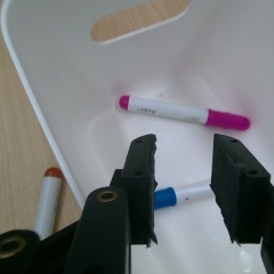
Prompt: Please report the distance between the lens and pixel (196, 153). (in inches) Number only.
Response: 9.8

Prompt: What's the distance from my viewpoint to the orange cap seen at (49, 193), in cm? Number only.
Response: 22.5

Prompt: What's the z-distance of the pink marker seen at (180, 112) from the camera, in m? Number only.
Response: 0.248

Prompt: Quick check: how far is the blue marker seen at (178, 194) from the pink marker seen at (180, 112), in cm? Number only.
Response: 8.1

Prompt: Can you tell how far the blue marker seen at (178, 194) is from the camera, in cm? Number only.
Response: 23.1

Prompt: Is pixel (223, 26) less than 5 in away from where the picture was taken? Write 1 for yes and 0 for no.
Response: 0

